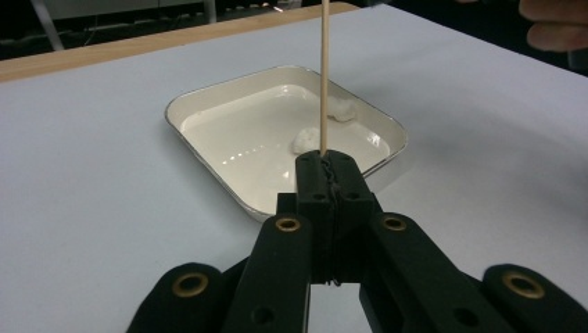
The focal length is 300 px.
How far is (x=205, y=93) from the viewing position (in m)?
0.258

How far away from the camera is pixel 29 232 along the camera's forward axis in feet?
0.552

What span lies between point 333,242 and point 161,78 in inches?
11.15

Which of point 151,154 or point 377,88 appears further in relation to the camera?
point 377,88

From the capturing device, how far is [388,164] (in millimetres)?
237

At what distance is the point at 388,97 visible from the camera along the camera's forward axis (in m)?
0.312

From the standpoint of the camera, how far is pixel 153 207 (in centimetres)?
18.8

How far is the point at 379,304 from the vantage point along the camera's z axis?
6.8 cm

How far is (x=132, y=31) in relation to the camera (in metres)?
1.776

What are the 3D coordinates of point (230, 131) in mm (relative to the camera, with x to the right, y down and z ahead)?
(-52, -29, 246)

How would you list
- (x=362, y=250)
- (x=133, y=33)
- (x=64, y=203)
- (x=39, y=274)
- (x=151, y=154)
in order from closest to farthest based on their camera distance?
1. (x=362, y=250)
2. (x=39, y=274)
3. (x=64, y=203)
4. (x=151, y=154)
5. (x=133, y=33)

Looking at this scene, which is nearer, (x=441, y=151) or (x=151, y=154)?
(x=151, y=154)

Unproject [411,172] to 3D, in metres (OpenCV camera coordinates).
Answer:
(0.091, 0.004, 0.233)

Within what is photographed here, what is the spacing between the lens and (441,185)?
0.741ft

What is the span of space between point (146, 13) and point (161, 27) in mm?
116

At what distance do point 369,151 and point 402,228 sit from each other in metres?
0.179

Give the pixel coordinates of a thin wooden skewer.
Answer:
(323, 68)

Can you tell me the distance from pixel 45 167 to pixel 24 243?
0.062 metres
